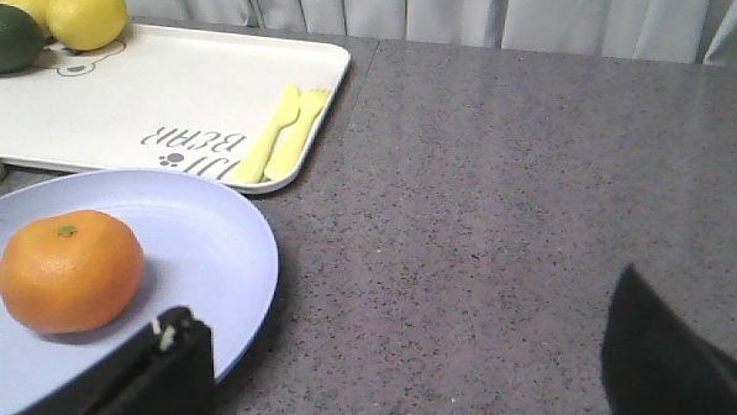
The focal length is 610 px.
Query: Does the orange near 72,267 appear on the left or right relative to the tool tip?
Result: left
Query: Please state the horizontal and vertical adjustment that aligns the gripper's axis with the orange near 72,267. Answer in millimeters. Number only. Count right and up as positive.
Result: [-175, -88]
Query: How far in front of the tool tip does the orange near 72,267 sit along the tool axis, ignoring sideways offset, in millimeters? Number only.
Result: 190
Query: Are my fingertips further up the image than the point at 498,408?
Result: yes
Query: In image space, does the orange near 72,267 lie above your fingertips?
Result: yes
